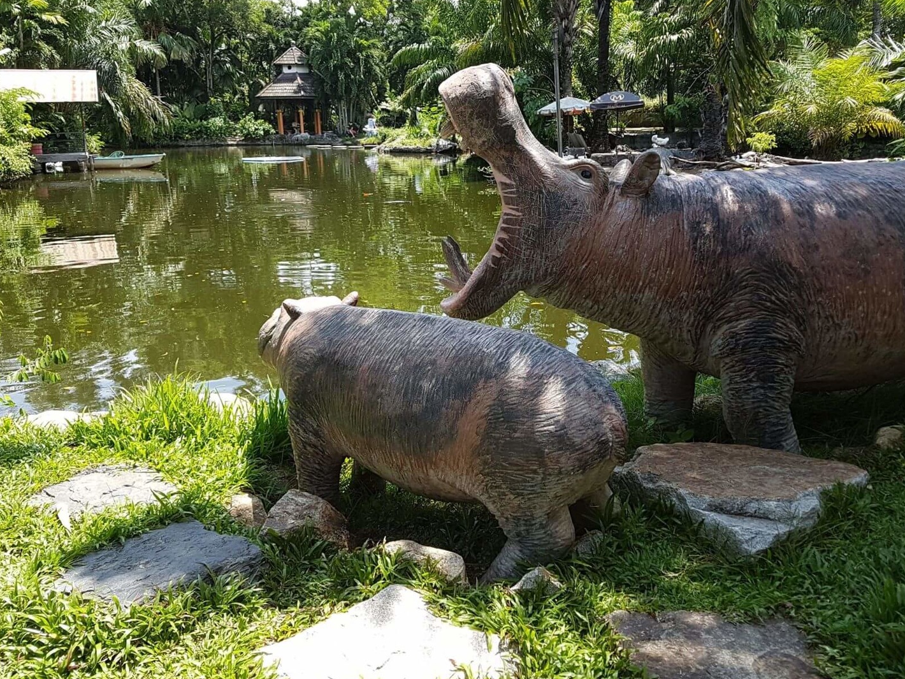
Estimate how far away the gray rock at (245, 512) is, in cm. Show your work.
Endpoints: (228, 511), (266, 511)
Physical size ≈ 17.4 cm
Size in the image = 266 − 228 = 38 px
Focal length ≈ 790 px
Distance from the camera = focal length × physical size / size in the image = 790 × 17.4 / 38 = 361.7 cm
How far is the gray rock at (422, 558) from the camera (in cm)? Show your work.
Endpoints: (385, 543), (466, 582)
Physical size ≈ 33.4 cm
Size in the image = √((466 − 385)² + (582 − 543)²) = 90 px
Distance from the camera = focal length × physical size / size in the image = 790 × 33.4 / 90 = 293.2 cm
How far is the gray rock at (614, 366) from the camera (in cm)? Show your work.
Endpoints: (595, 367), (638, 358)
Physical size ≈ 35.1 cm
Size in the image = √((638 − 595)² + (367 − 358)²) = 44 px
Distance from the camera = focal length × physical size / size in the image = 790 × 35.1 / 44 = 630.2 cm
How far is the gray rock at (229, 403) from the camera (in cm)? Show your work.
Endpoints: (208, 396), (250, 408)
Physical size ≈ 29.7 cm
Size in the image = √((250 − 208)² + (408 − 396)²) = 44 px
Distance from the camera = focal length × physical size / size in the image = 790 × 29.7 / 44 = 533.2 cm
